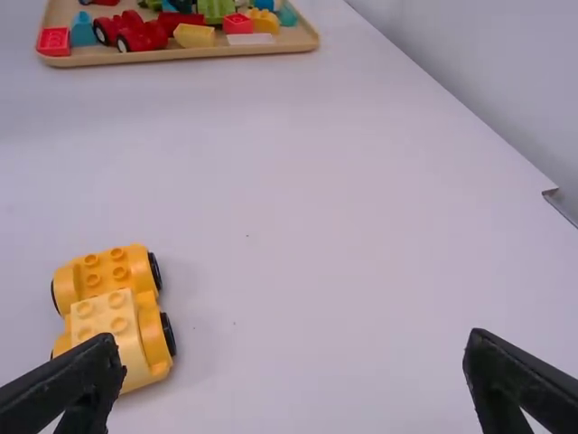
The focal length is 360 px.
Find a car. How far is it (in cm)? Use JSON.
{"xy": [125, 32], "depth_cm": 43.9}
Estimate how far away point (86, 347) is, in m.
0.082
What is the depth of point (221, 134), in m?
0.371
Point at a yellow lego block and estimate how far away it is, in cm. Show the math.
Location: (190, 35)
Endpoints: (173, 35), (214, 35)
Size in the image = 214 − 173 = 41 px
Physical size ≈ 5.3 cm
Distance = focal length × physical size ÷ size in the image = 360 × 5.3 ÷ 41 = 46.5 cm
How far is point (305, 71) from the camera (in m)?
0.479
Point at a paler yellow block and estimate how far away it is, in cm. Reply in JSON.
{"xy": [95, 298], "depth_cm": 19.7}
